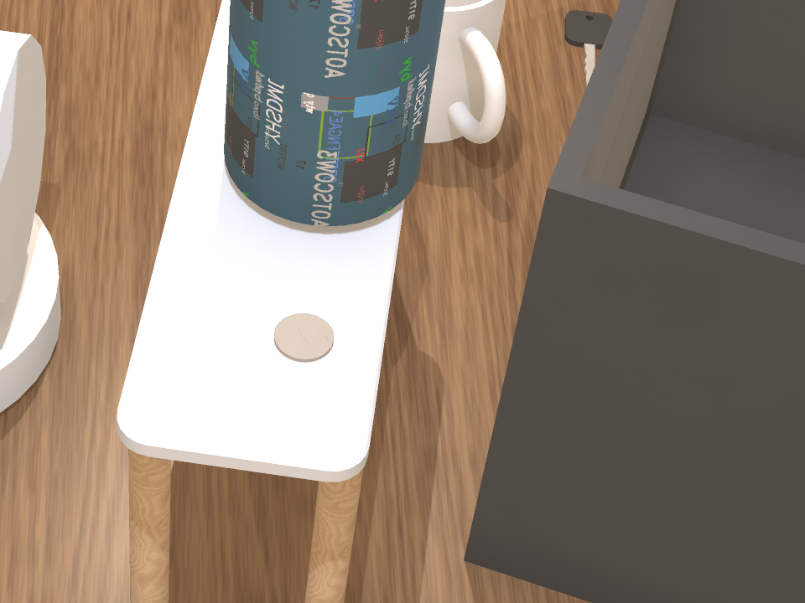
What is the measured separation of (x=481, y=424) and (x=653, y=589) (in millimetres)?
116

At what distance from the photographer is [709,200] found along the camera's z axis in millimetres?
940

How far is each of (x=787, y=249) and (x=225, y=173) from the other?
0.212 metres

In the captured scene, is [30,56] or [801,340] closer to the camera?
[801,340]

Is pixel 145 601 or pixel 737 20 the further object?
pixel 737 20

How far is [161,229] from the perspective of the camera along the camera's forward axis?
2.937ft

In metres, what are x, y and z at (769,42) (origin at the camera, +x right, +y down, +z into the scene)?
(0.175, -0.124, 0.922)

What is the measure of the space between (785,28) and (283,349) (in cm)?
36.9

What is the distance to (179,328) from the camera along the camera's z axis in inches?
25.99

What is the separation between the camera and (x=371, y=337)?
66.6 centimetres

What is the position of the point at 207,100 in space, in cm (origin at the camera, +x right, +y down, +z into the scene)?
(-7.4, -7.6, 73.5)

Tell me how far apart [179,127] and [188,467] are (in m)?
0.204

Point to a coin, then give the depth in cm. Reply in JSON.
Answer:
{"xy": [303, 337], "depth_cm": 66.0}

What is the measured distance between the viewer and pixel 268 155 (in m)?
0.671

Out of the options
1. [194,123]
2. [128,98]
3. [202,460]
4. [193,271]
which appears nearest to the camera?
[202,460]

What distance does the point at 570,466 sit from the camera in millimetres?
726

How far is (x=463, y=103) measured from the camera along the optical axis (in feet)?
3.070

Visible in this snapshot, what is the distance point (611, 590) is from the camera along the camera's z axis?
77.5 cm
